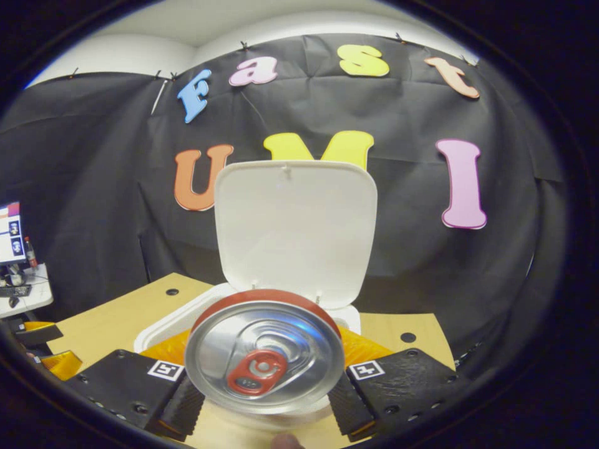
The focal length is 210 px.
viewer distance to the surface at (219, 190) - 23.1 cm.
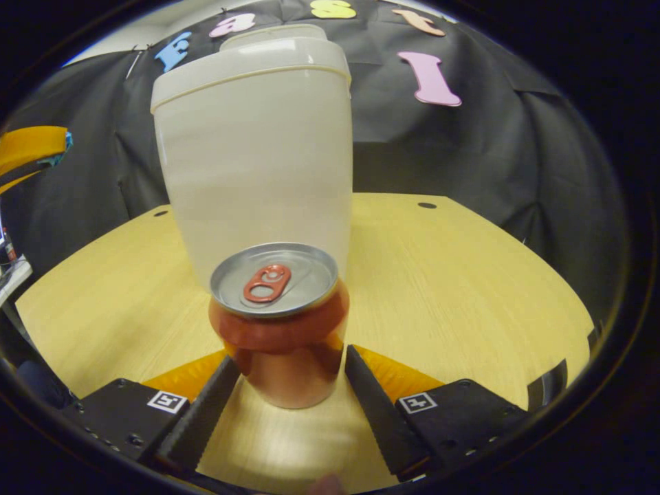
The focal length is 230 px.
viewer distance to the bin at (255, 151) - 15.3 cm.
